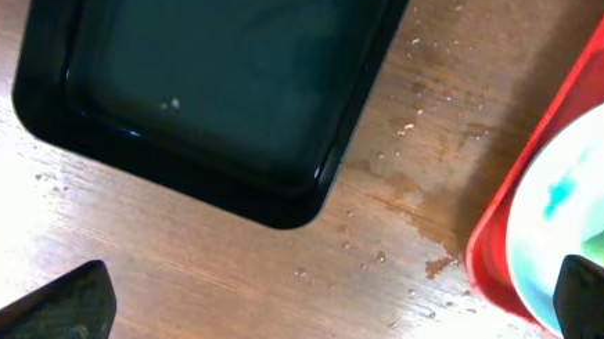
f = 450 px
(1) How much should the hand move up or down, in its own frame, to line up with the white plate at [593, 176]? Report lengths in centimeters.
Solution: Down 8.4 cm.
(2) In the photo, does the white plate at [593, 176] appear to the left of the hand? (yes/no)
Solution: No.
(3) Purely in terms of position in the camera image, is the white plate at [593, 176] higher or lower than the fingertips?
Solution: Higher.
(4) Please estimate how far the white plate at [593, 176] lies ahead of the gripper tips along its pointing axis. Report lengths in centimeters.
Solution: 17.3 cm.
